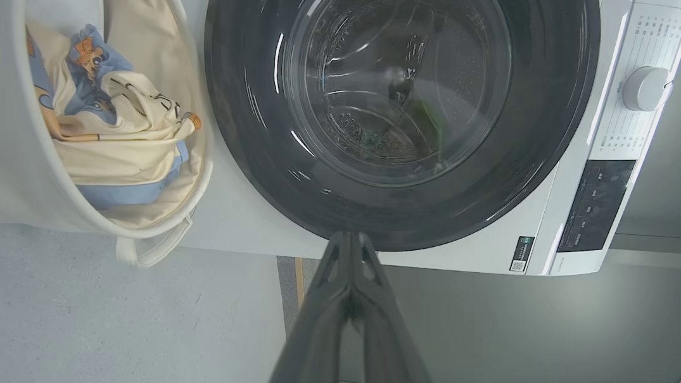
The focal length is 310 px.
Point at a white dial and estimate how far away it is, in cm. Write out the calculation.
Location: (645, 87)
Endpoints: (638, 111), (648, 66)
Size in pixels = sqrt((648 - 638)^2 + (111 - 66)^2) = 46 px
Actual size ≈ 5.7 cm
Distance from the camera = focal length * actual size / size in pixels = 310 * 5.7 / 46 = 38.4 cm
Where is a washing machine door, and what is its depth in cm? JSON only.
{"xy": [398, 106], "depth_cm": 46.8}
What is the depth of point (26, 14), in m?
0.284
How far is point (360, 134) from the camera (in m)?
0.490
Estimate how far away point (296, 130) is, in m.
0.466
